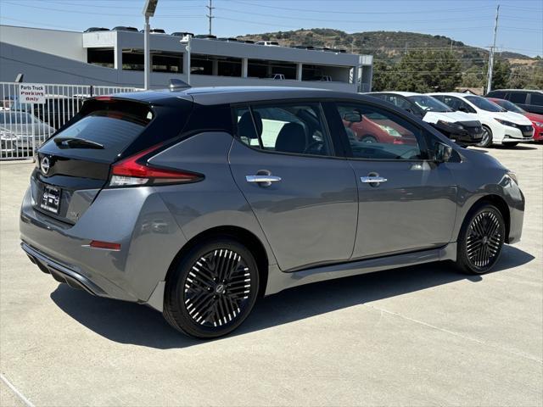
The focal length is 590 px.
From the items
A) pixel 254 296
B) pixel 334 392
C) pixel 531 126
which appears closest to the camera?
pixel 334 392

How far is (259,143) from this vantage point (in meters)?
4.28

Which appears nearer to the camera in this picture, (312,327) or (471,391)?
(471,391)

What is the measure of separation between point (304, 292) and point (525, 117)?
1806 cm

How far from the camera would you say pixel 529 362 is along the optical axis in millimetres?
4031

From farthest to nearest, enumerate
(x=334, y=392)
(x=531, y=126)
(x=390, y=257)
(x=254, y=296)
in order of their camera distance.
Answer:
(x=531, y=126) → (x=390, y=257) → (x=254, y=296) → (x=334, y=392)

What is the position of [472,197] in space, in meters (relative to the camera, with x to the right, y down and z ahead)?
(1.87, -0.06, 5.52)

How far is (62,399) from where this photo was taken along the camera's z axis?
327 centimetres

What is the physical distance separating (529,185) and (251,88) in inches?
360

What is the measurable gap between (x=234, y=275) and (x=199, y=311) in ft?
1.13

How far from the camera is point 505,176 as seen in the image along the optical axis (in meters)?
5.89

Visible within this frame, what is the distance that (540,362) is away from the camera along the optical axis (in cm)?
405

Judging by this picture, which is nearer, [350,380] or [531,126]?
[350,380]

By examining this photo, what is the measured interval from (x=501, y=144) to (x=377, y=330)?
19030 mm

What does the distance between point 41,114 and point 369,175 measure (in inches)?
454

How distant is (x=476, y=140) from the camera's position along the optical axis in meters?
18.0

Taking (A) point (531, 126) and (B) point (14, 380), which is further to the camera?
(A) point (531, 126)

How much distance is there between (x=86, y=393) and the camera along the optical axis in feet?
11.0

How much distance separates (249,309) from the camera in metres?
4.25

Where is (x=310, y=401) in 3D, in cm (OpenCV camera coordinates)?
(22, 112, 334)

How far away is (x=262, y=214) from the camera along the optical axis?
13.6 feet

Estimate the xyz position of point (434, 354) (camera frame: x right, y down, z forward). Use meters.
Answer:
(1.12, 1.03, 4.06)

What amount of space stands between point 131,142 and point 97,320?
1.45 meters
